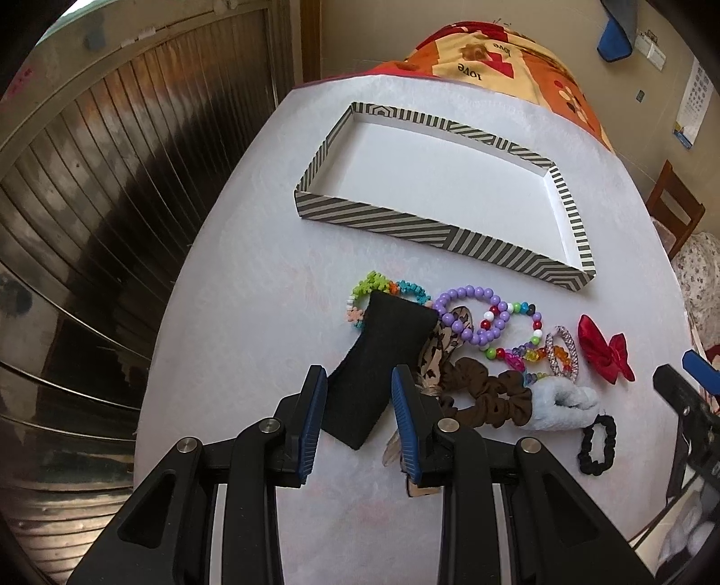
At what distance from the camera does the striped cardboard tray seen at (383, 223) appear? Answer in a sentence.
I'd say 24.4 cm.
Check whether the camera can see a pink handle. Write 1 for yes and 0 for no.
0
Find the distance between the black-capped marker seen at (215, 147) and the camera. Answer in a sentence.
I can't spot any black-capped marker.
